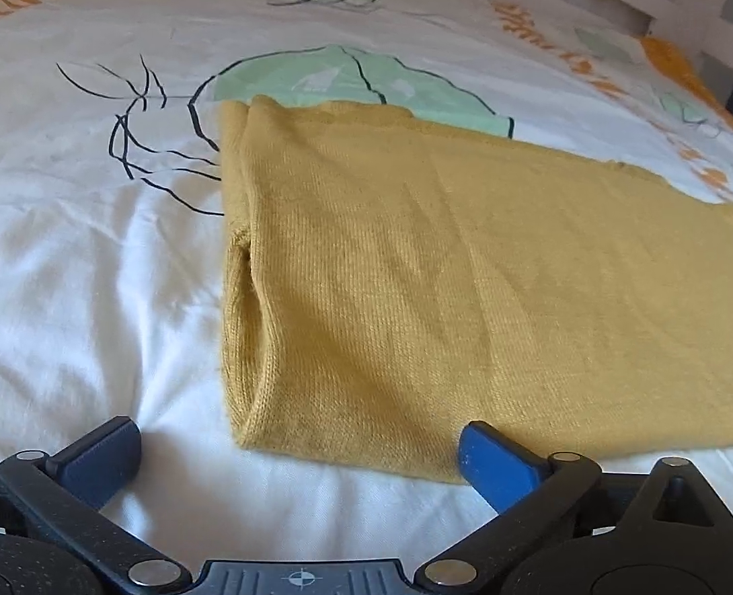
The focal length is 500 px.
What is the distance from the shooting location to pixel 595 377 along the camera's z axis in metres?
0.168

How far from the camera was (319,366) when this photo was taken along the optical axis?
0.140 m

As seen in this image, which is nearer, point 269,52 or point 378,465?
point 378,465

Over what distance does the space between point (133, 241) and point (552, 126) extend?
13.26 inches

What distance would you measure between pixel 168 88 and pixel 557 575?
332 mm

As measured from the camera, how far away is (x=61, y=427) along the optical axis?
0.354 feet

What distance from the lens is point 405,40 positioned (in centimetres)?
49.1

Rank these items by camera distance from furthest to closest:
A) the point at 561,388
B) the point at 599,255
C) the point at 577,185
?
the point at 577,185 → the point at 599,255 → the point at 561,388

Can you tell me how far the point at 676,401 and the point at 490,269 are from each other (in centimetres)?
9.5

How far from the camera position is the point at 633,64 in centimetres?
81.3

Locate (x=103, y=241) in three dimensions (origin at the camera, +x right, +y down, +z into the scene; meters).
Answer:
(-0.096, -0.021, 0.166)

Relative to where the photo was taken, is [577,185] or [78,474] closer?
[78,474]

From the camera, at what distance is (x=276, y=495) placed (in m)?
0.115

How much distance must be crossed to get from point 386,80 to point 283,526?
35.3cm

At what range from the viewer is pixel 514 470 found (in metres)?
0.104

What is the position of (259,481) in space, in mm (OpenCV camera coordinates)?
(-26, 46, 117)

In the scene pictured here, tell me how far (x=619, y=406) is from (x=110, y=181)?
22.6 cm

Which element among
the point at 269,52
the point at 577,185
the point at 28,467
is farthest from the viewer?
the point at 269,52

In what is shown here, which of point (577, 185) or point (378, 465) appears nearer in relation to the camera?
point (378, 465)

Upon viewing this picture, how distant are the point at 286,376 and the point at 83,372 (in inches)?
2.29

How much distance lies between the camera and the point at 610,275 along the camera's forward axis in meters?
0.218

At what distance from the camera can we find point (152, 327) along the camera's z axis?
14.4cm

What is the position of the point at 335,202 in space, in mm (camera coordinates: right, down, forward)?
(-12, -40, 205)
